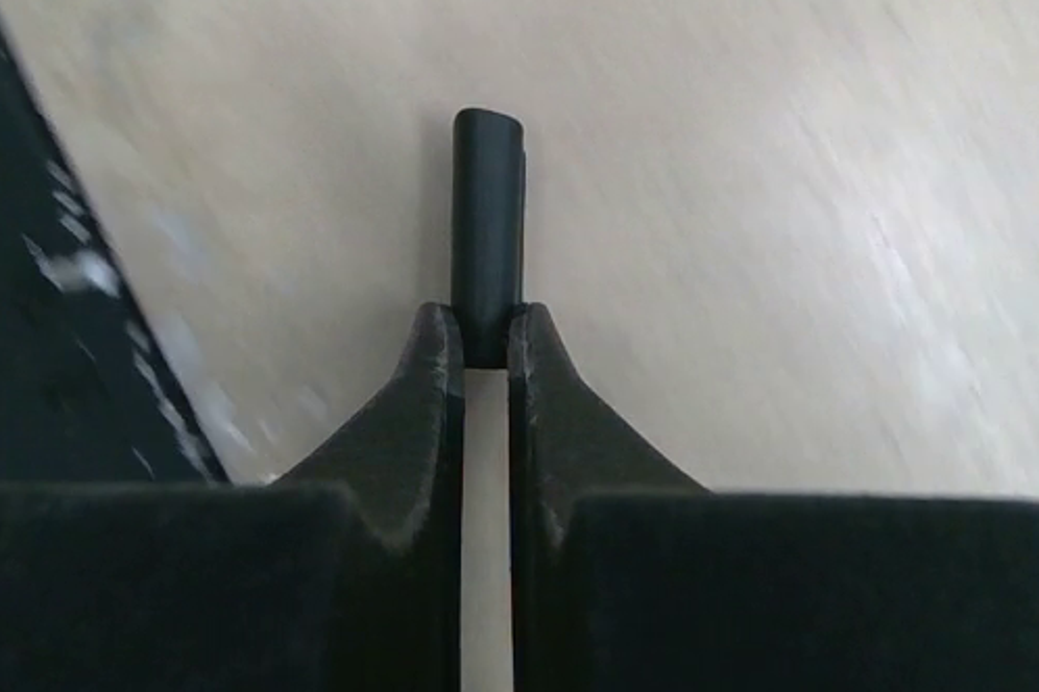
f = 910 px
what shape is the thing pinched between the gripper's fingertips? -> a short rounded rod
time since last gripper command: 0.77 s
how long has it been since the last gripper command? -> it's been 0.77 seconds since the last gripper command.
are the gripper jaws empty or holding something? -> holding something
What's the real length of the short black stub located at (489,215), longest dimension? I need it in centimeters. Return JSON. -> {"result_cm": 4.1}
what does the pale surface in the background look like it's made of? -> it looks like light wood or a wood-effect laminate.
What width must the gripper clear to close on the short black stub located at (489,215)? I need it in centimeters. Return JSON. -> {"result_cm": 1.1}
